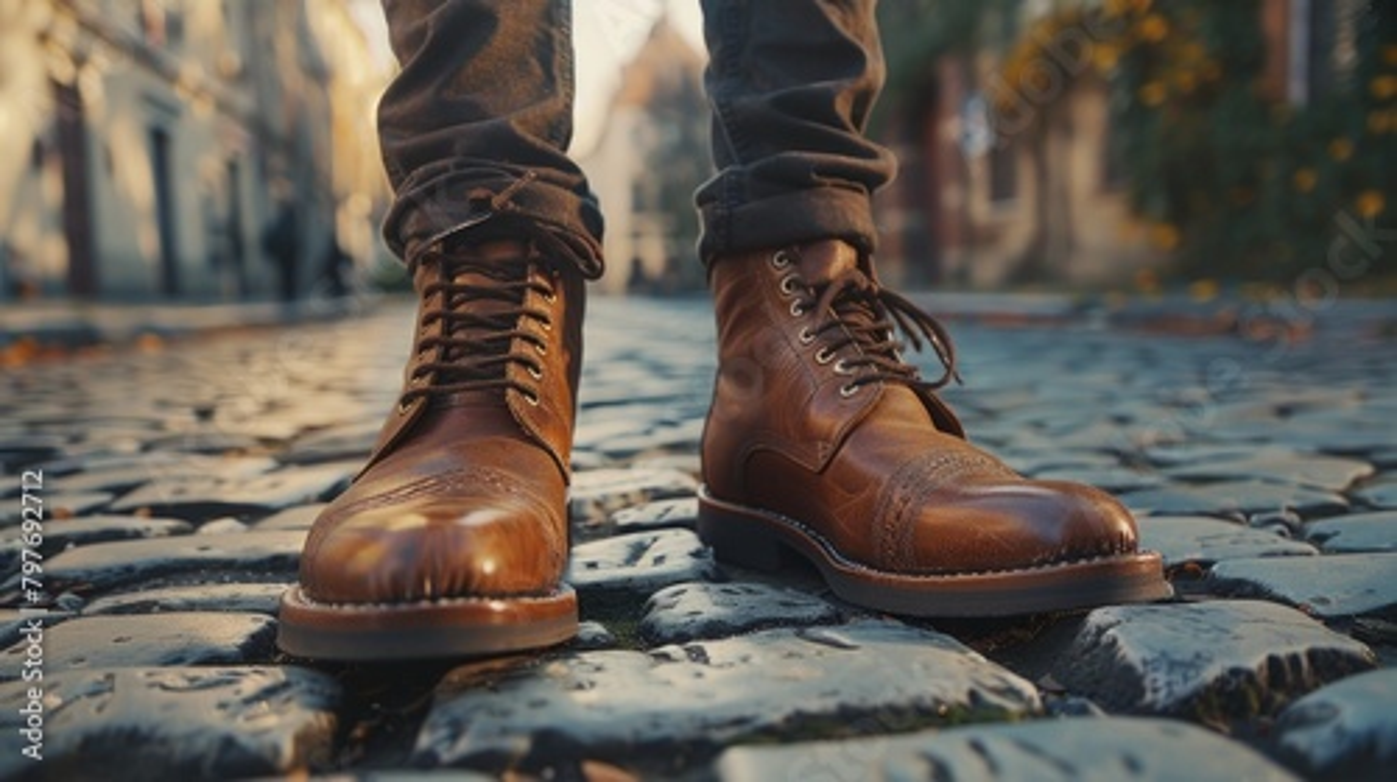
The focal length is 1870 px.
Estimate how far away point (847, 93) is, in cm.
91.4
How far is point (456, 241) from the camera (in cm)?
88.0
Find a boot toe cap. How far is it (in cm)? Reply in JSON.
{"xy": [431, 554], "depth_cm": 72.4}
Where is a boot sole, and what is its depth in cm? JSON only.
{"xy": [929, 593], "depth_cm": 78.4}
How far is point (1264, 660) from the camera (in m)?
0.71
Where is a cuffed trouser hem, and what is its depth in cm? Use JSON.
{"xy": [493, 213], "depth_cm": 86.8}
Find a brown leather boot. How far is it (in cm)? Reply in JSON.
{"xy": [884, 459], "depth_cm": 83.3}
